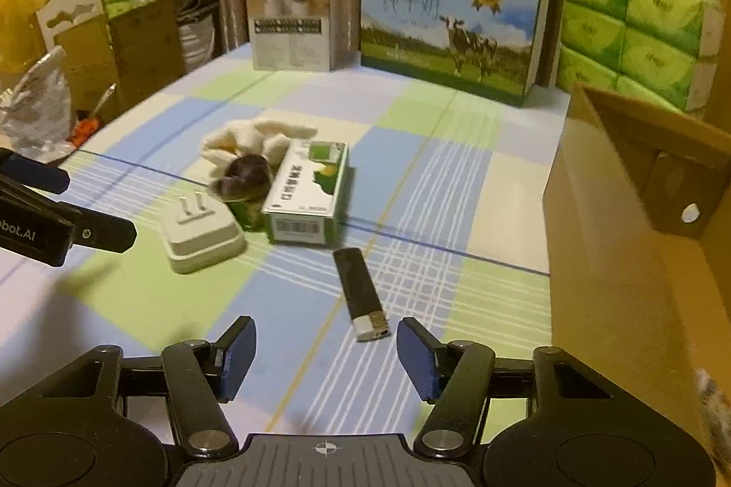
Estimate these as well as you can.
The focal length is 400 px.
The lighter less wide than 1.1 cm? Yes or no?
no
What's the range from the camera to the lighter, in centimetres?
approximately 27.0 cm
Need depth of the open cardboard box from the camera. Report lengths in centimetres.
approximately 12.8 cm
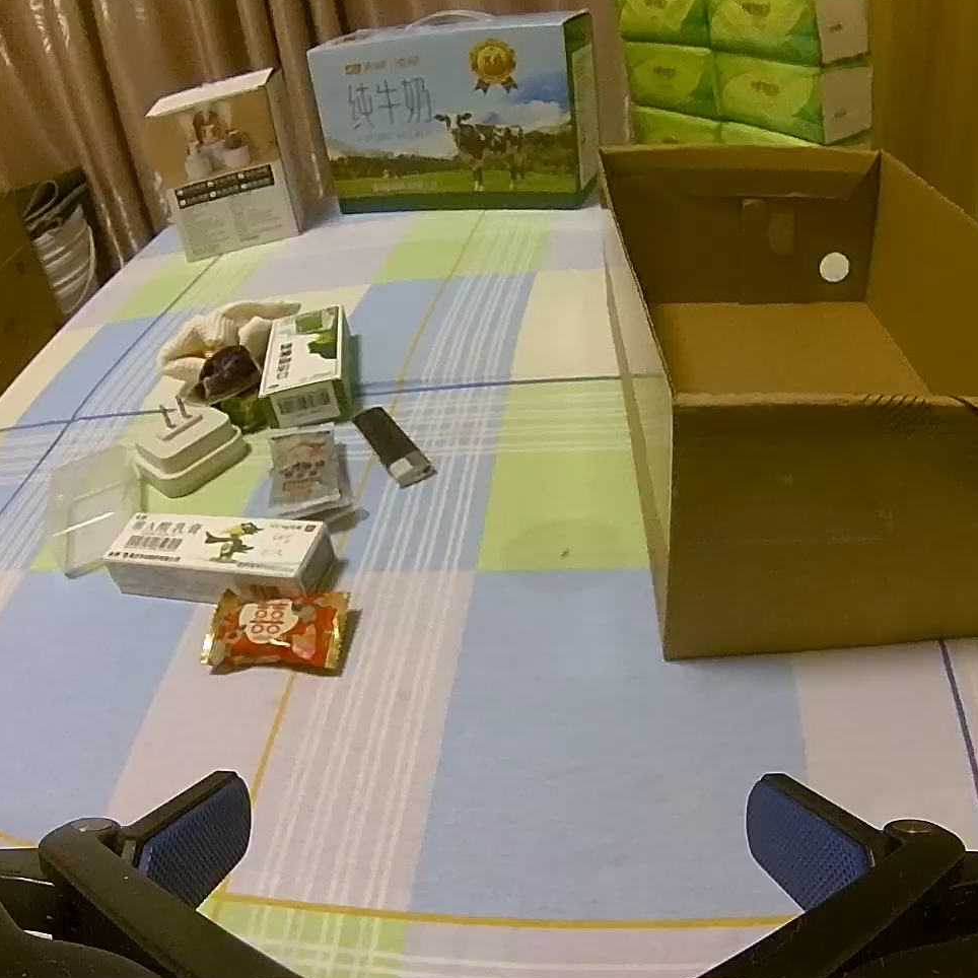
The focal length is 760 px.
The red snack packet less wide than 2 cm? Yes or no?
no
What's the range from the camera to the long white ointment box seen at 223,556, in centimetres?
approximately 36.1 cm
Need depth of the red snack packet from the camera. Report lengths in centimetres.
approximately 33.7 cm
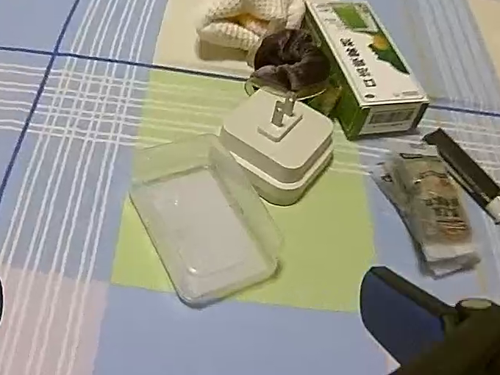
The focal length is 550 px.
The white plug less wide than 10 cm? Yes or no?
yes
What's the range from the camera to the dark scrunchie, in centimetres?
approximately 35.8 cm
Need depth of the table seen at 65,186 from the camera. Report lengths in centimetres.
approximately 31.4 cm
